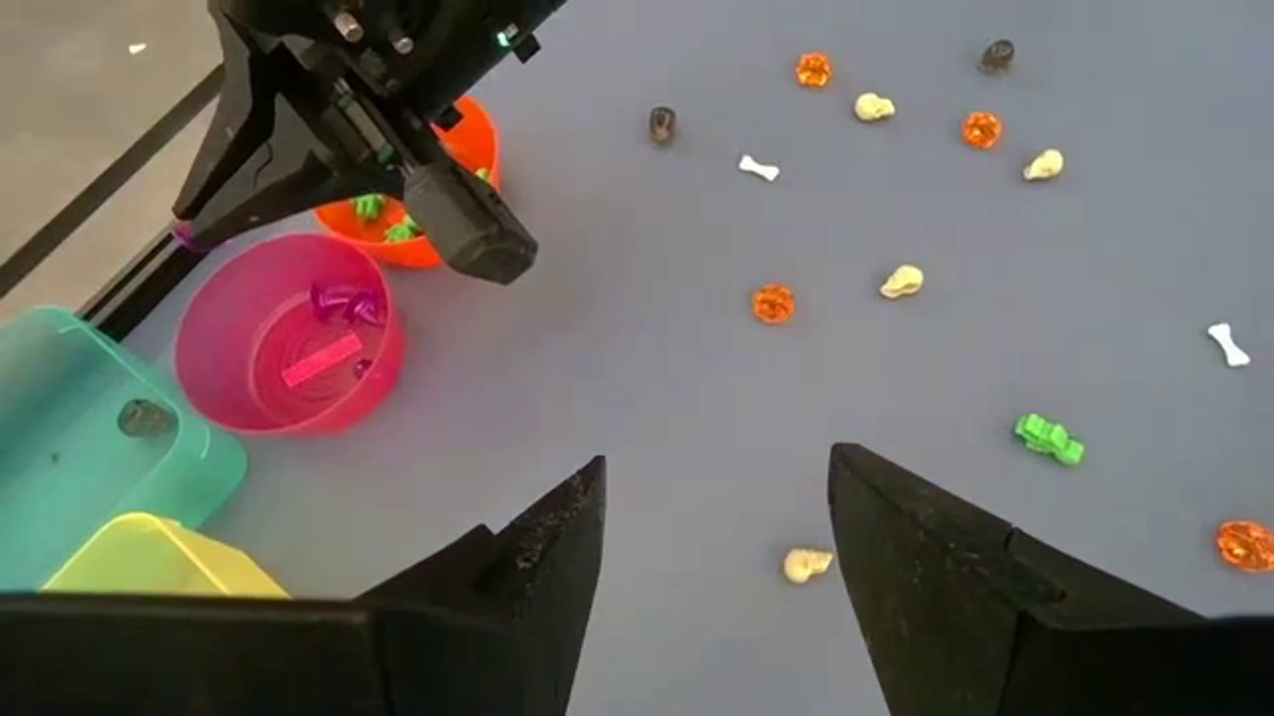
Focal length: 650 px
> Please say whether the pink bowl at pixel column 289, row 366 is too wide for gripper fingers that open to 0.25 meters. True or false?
False
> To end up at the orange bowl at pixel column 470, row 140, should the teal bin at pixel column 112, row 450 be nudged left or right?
Right
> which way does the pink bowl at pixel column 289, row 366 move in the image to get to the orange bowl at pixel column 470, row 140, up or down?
Up
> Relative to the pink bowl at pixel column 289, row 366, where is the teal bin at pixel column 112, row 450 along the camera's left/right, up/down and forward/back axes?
0.098 meters left, 0.049 meters down, 0.011 meters back
